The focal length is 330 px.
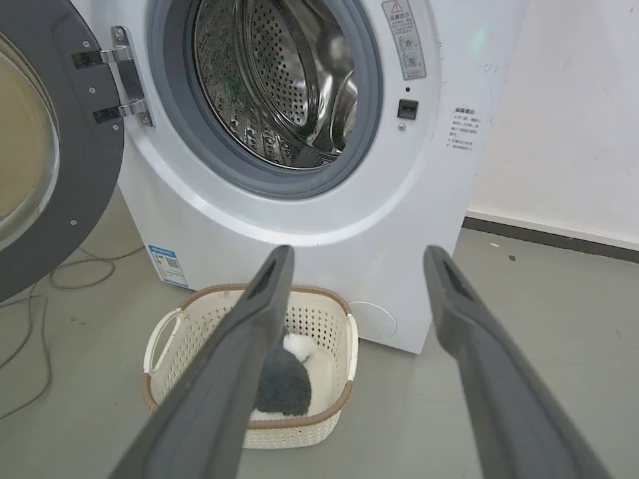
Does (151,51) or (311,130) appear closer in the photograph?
(151,51)

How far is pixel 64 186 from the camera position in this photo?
48.3 cm

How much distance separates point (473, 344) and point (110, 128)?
1.911 ft

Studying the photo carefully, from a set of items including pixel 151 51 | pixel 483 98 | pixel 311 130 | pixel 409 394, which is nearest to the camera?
pixel 483 98

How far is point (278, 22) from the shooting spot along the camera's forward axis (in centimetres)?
75.3

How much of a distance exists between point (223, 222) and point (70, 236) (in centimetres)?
22.2

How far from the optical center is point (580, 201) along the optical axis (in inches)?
32.23

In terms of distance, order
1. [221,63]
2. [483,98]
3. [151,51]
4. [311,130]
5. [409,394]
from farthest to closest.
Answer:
[311,130] → [221,63] → [409,394] → [151,51] → [483,98]

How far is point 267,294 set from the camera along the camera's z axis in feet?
0.299

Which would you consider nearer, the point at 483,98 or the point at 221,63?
the point at 483,98

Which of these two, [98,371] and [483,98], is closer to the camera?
[483,98]

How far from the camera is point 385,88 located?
387mm

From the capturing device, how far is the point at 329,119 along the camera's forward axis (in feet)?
2.761

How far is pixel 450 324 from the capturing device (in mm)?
83

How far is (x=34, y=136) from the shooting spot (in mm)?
412

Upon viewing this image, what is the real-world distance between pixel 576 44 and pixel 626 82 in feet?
0.483

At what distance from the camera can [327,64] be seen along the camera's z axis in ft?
2.509

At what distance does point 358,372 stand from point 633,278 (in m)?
0.845

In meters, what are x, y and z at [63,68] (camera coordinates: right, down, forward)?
(-0.327, -0.218, 0.432)

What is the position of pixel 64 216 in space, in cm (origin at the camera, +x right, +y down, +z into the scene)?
(-36.8, -3.3, 49.9)

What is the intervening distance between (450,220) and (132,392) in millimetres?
647

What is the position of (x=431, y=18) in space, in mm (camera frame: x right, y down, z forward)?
(114, -225, 317)

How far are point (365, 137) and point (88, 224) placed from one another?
0.442 metres
